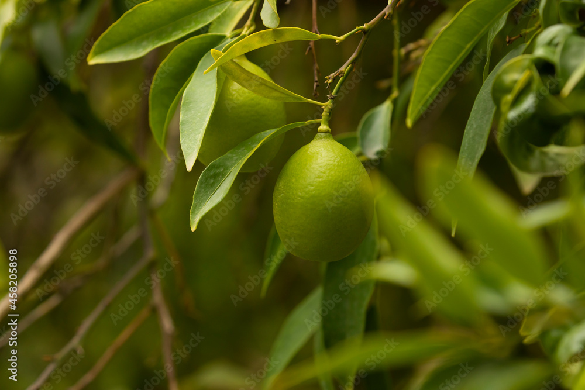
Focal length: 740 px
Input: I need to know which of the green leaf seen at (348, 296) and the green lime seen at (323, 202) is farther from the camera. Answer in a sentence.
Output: The green leaf, it's more distant.
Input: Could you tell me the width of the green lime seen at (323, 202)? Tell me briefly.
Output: 4.8 cm or so.
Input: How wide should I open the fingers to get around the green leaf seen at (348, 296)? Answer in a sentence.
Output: That'd be about 2.7 cm.
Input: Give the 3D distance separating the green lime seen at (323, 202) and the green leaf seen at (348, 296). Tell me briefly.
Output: Looks like 9.6 cm.
